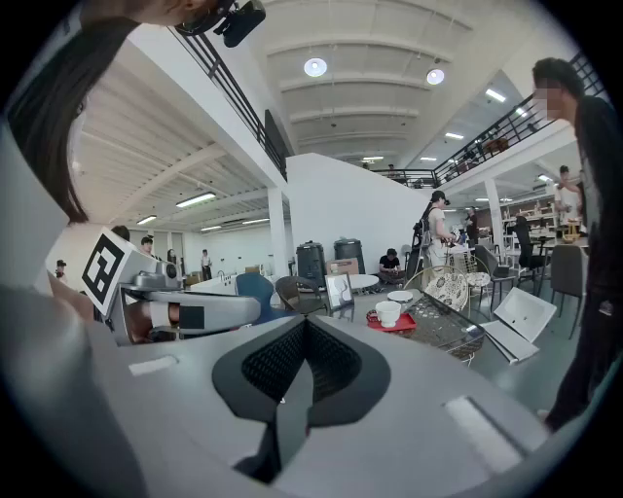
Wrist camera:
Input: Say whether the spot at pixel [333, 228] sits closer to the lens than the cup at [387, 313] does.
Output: No
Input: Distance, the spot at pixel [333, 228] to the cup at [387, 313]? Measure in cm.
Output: 318.6cm
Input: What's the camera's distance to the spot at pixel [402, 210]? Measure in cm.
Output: 343.4cm
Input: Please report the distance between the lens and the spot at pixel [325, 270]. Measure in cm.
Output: 310.1cm
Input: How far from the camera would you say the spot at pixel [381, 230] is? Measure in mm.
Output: 3478mm
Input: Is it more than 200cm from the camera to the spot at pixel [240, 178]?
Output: Yes
